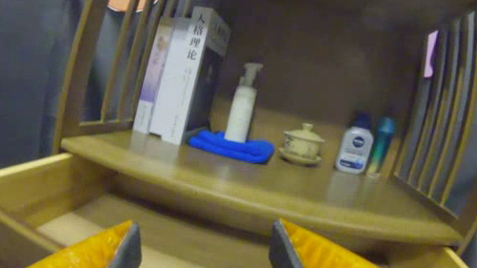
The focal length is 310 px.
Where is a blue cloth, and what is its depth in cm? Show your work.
Position in the image: (250, 151)
Edges: (190, 137), (271, 155)
Apparent size = sqrt((271 - 190)**2 + (155 - 137)**2) = 83 px
Real size ~ 14.5 cm
Distance from the camera = focal length * real size / apparent size = 310 * 14.5 / 83 = 54.2 cm
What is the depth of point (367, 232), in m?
0.269
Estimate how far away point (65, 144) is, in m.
0.368
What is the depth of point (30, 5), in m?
0.997
